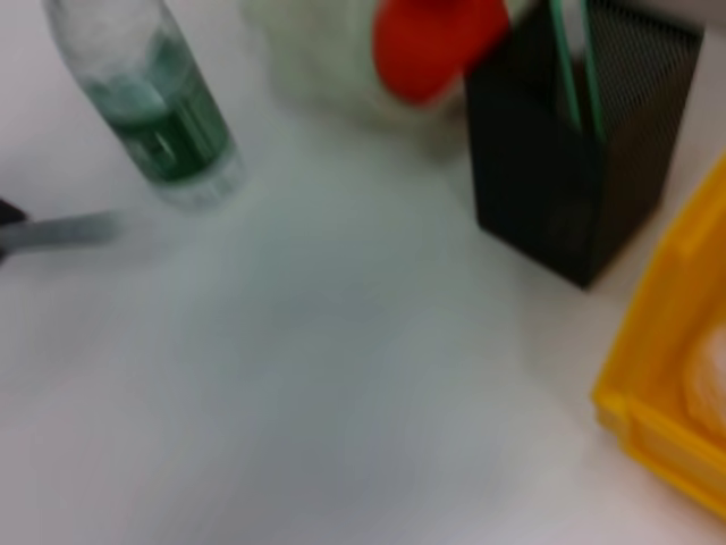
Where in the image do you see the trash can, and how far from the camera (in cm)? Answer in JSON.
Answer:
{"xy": [669, 421], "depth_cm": 25.3}

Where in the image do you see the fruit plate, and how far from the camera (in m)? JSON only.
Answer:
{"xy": [307, 47], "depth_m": 0.459}

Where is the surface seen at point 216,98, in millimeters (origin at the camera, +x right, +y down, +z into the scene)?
(-108, -123, 482)

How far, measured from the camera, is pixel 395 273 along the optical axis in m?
0.382

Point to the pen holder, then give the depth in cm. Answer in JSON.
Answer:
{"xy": [567, 149], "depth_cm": 28.2}

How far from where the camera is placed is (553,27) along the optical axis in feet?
1.059

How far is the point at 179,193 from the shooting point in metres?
0.412

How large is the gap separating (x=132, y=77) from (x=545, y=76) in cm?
20.5

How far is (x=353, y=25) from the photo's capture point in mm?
489

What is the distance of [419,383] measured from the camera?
1.133ft

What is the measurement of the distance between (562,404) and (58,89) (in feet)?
1.385

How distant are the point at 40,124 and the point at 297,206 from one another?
21.8cm

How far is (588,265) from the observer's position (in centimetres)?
33.5

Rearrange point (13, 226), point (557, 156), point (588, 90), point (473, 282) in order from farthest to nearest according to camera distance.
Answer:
point (13, 226) > point (473, 282) > point (588, 90) > point (557, 156)

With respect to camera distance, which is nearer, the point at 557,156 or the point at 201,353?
the point at 557,156

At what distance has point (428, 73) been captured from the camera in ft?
1.330

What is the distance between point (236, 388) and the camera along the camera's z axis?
1.186ft

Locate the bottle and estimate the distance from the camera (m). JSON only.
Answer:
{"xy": [160, 102], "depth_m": 0.358}

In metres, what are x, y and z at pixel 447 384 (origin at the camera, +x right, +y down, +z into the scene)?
(0.038, 0.055, 0.342)

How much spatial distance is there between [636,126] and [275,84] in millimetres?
275

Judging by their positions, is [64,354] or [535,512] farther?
[64,354]
